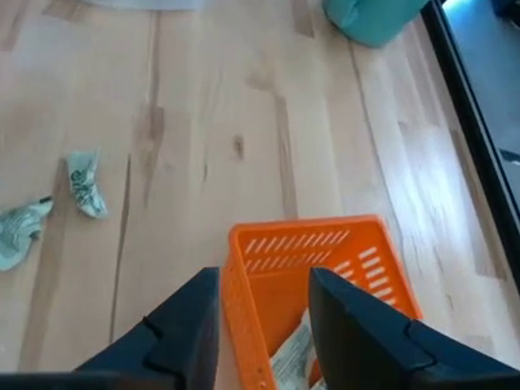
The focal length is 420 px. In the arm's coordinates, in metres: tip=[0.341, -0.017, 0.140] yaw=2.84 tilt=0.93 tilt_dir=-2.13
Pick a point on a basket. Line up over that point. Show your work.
Basket: at (343, 244)
Where the gripper would land: (162, 381)
Offset right in the image ≈ 0.110 m
Offset up in the image ≈ 0.090 m
Image right, in the arm's axes = (cos(yaw), sin(yaw)) = (cos(2.84), sin(2.84)) = (-0.955, 0.297)
Image up, in the arm's axes = (-sin(yaw), cos(yaw)) = (-0.297, -0.955)
Move = offset right × image right + offset up × image up = 0.110 × (-0.955, 0.297) + 0.090 × (-0.297, -0.955) = (-0.132, -0.053) m
Goal = tip + move = (0.341, -0.017) + (-0.132, -0.053) = (0.209, -0.070) m
Length of the move = √((-0.132)² + (-0.053)²) = 0.142 m
Lined up to begin with (within 0.02 m)? 0.142 ≥ 0.02, so no
